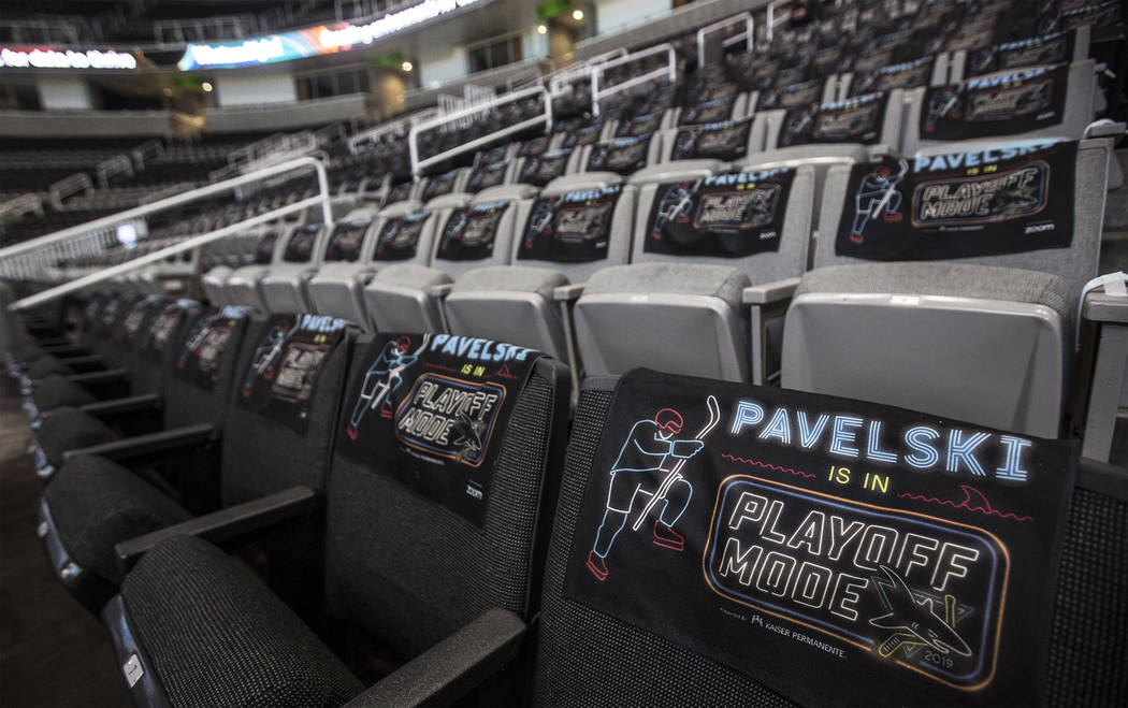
> Please tell me how long the dark gray seat cushion at column 944, row 282 is. A rough figure will do.
42 centimeters.
> open gripper how much for the seat armrest at column 225, row 522? A rough figure will do.
5 centimeters.
> Find the true width of the gray seat back at column 429, row 535. A rough figure will do.
45 centimeters.
> The gray seat back at column 429, row 535 and the seat armrest at column 225, row 522: which is further from the camera?
The seat armrest.
